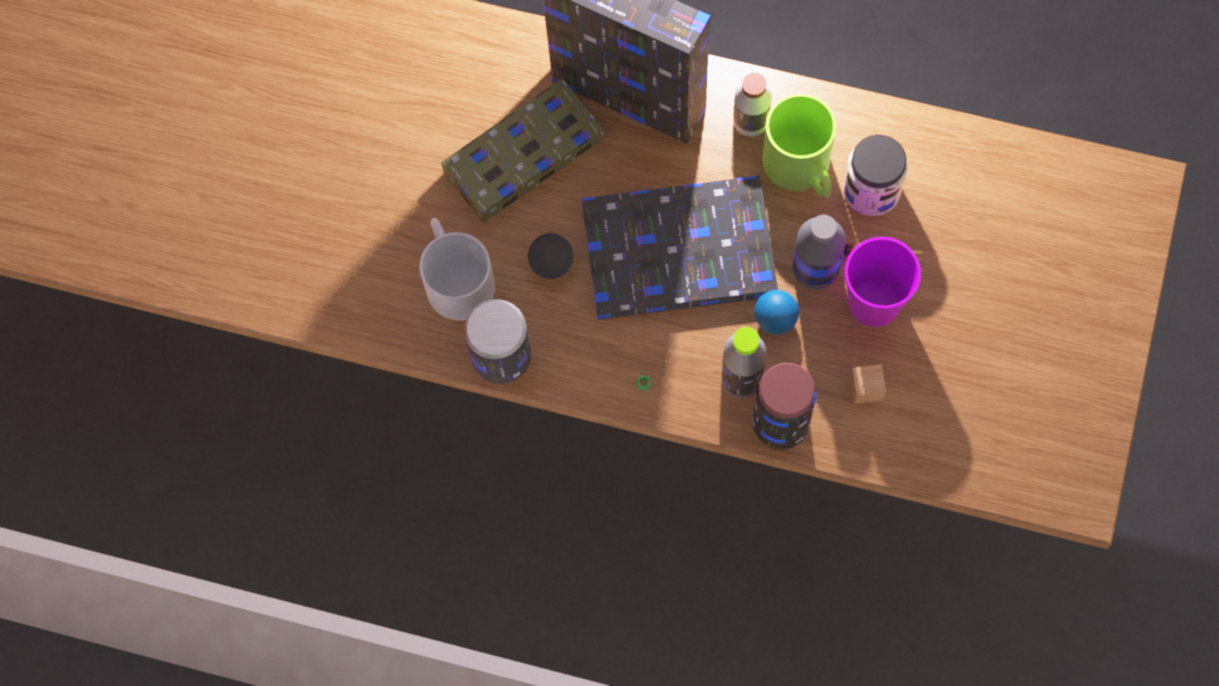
| d(the bottle @ x=818, y=252, the box @ x=633, y=58) | 1.0ft. |
| distance camera to the cup @ x=880, y=279 | 8.9ft. |
| the jar @ x=875, y=175 distance from lens | 8.7ft. |
| the box @ x=633, y=58 depth | 8.6ft. |
